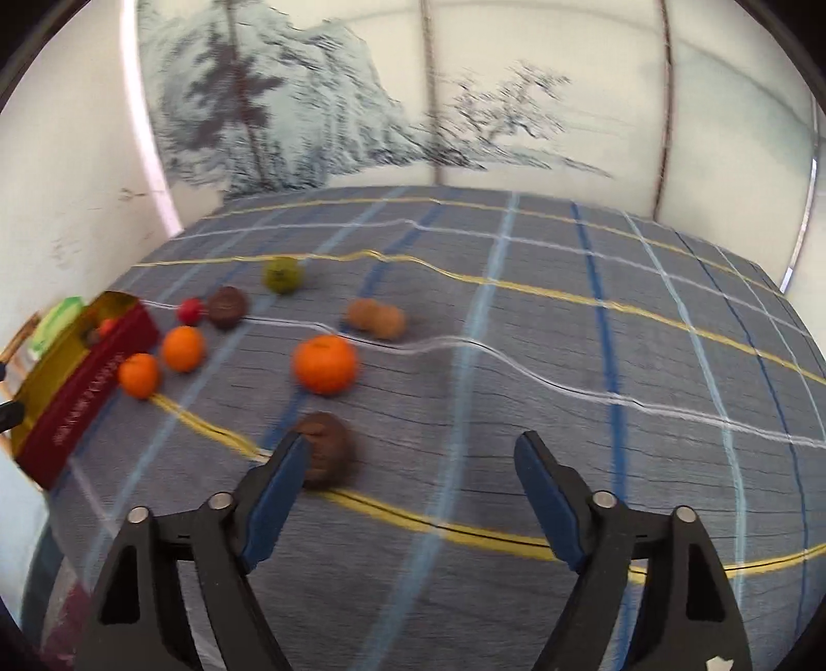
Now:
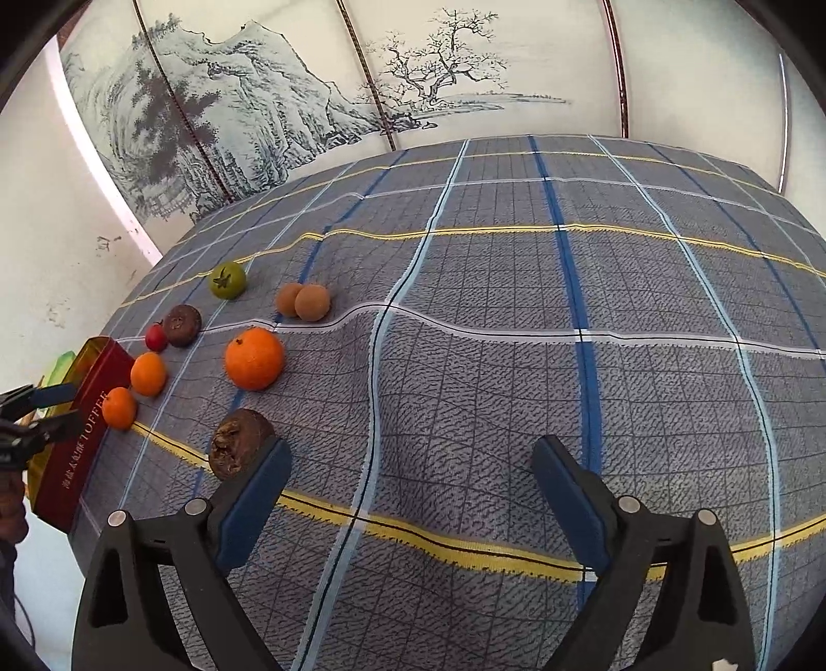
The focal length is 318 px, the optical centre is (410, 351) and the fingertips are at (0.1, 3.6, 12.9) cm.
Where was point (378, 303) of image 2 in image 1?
[462, 339]
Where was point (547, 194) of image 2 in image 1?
[589, 268]
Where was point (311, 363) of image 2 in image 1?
[381, 379]
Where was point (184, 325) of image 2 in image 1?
[234, 308]
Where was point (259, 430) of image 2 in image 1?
[342, 436]
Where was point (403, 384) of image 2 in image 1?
[489, 414]
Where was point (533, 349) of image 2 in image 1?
[578, 402]
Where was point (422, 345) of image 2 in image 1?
[503, 385]
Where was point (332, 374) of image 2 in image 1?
[405, 394]
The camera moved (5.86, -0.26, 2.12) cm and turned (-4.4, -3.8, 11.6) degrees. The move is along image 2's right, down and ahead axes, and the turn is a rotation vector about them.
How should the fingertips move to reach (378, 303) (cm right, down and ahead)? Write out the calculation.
Same point in image 1: (462, 339)
Lens distortion: small
Without the rotation = (462, 339) rotated by (4.4, 3.8, -11.6) degrees = (478, 302)
Parallax in x = 478 − 378 = 100 px
Pixels from centre = 478 − 410 = 68 px
Depth = (focal length × move right − pixels from centre × move ahead) / parallax = (318 × 5.86 − 68 × 2.12) / 100 = (1863.48 − 144.16) / 100 = 1719.32 / 100 = 17.2 cm
Right of the camera = (x − centre x) × depth / focal length = (378 − 410) × 17.2 / 318 = -1.7 cm
Down from the camera = (y − centre y) × depth / focal length = (303 − 351) × 17.2 / 318 = -2.6 cm
Offset = (right, down, depth) − fingertips = (-1.7, -2.6, 17.2) − (0.1, 3.6, 12.9) = (-1.8, -6.2, 4.3) cm
Between the fingers? no
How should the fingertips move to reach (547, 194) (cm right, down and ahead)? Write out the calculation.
Same point in image 1: (589, 268)
Lens distortion: too large to triangulate
Depth ≈ 24.8 cm
Right of the camera ≈ 12.7 cm
Down from the camera ≈ -14.5 cm
Offset = (right, down, depth) − fingertips = (12.7, -14.5, 24.8) − (0.1, 3.6, 12.9) = (12.6, -18.1, 11.9) cm
Between the fingers? no
